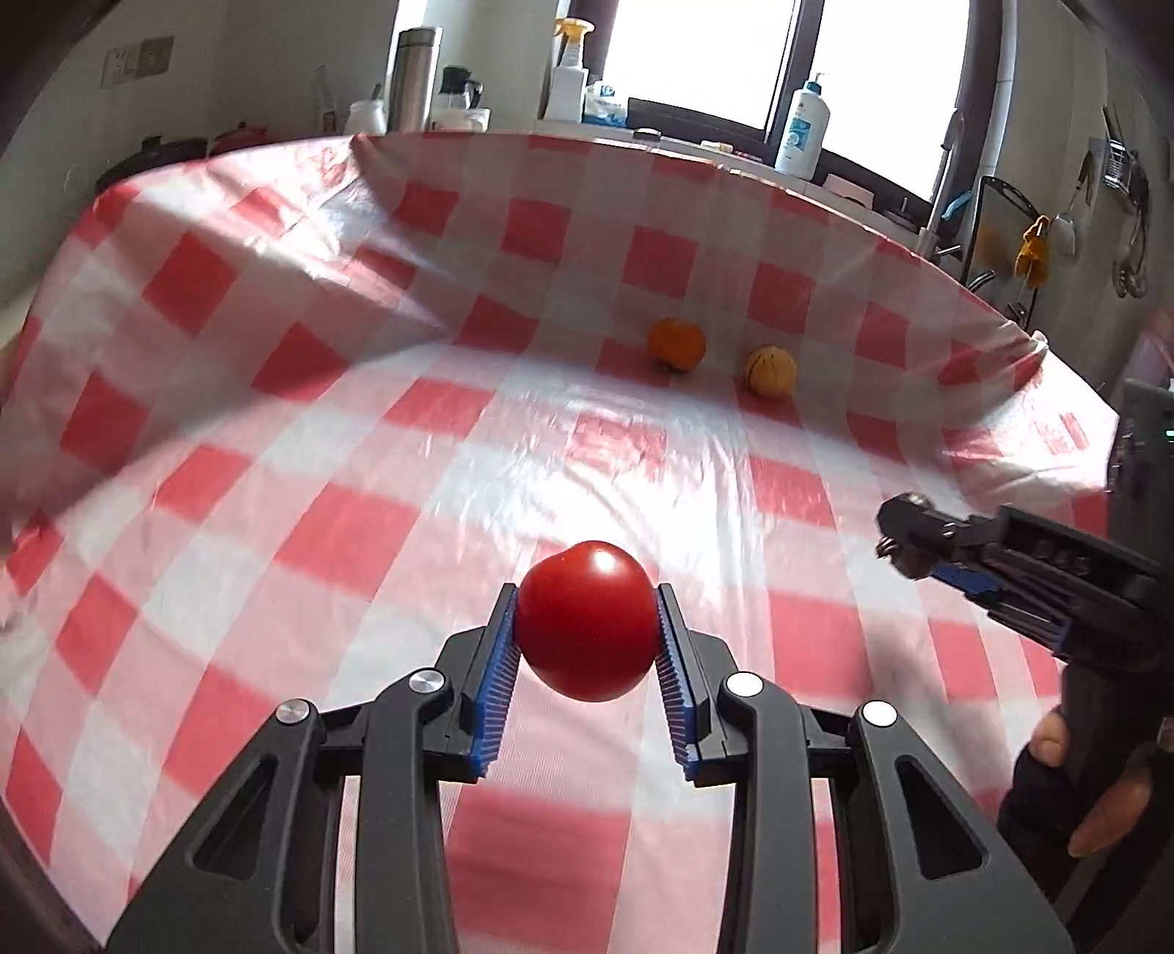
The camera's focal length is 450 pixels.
Question: With only the camera's flash as light, would the striped yellow fruit seen at (772, 372) receive more flash light than the red tomato seen at (588, 617)?
[a] yes [b] no
Answer: [b] no

Question: Of the red tomato seen at (588, 617) and the striped yellow fruit seen at (772, 372), how many sit further right in the photo than the striped yellow fruit seen at (772, 372): one or none?
[a] none [b] one
Answer: [a] none

Question: If you stood in front of the camera, facing it, which way, left or right, would you turn your head to look straight at the red-and-white checked cloth seen at (320, 389)?
[a] left [b] right
Answer: [b] right

Question: Suppose a person claims the red tomato seen at (588, 617) is closer to the lens than the small orange fruit seen at (674, 343). Is that person wrong or right?
[a] right [b] wrong
Answer: [a] right

Question: In a NumPy image array indexed as img[row, col] with row 0 at the top, is the row index of the red tomato seen at (588, 617) larger than that of the striped yellow fruit seen at (772, 372)?
[a] yes [b] no
Answer: [a] yes

Question: If someone pokes the right side of the striped yellow fruit seen at (772, 372) from the camera's perspective, does it slide farther or closer with respect to the red tomato seen at (588, 617)?
[a] farther [b] closer
Answer: [b] closer

